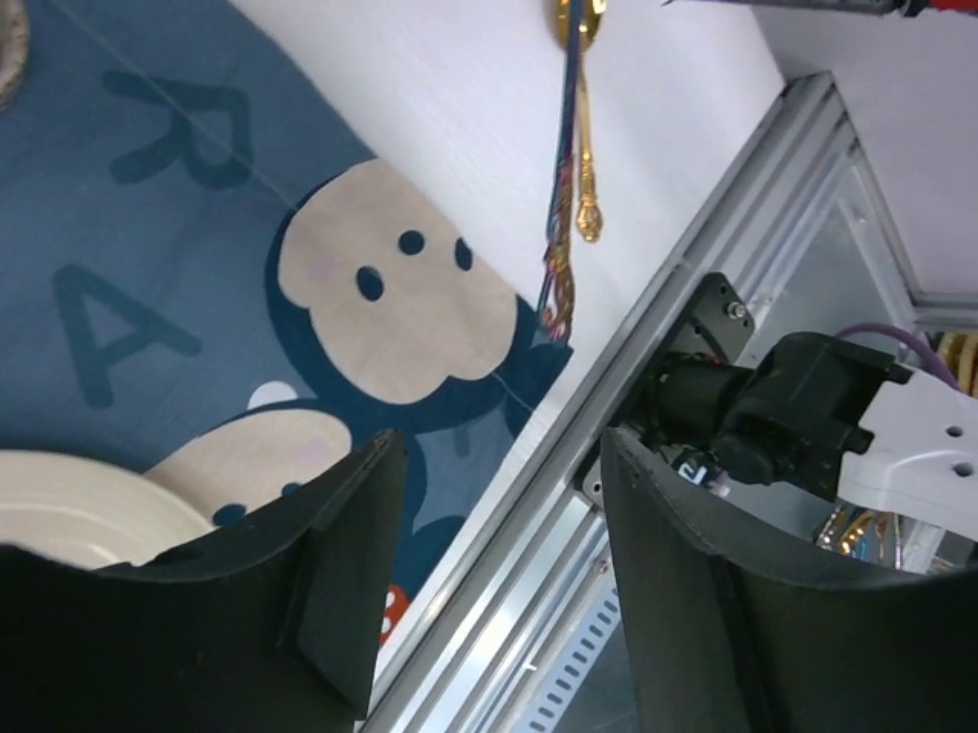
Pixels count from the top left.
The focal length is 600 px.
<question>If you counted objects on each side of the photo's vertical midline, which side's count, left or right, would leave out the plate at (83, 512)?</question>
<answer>right</answer>
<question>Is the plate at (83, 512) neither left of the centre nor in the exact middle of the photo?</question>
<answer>no</answer>
